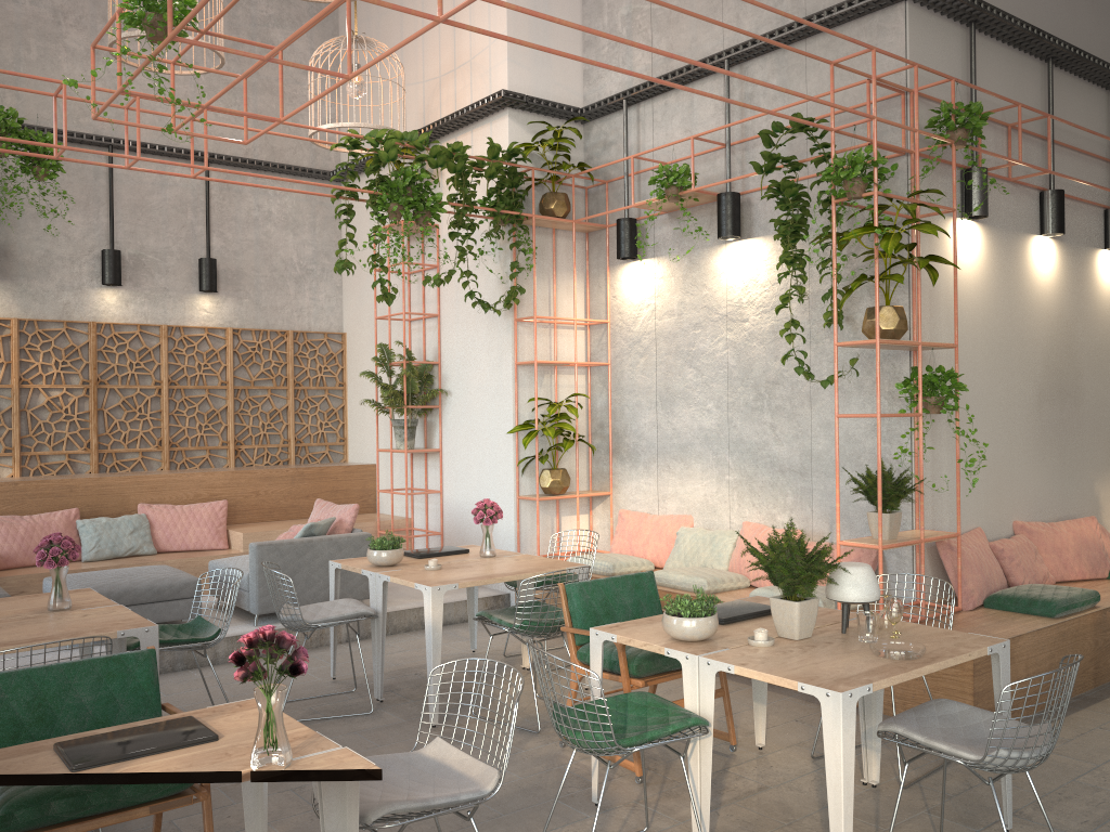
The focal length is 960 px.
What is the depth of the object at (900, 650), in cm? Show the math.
Endpoints: (870, 648), (925, 651)
Actual size ≈ 22.7 cm
Size in the image = √((925 - 870)² + (651 - 648)²) = 55 px
Distance = focal length · actual size / size in the image = 960 · 22.7 / 55 = 396.2 cm
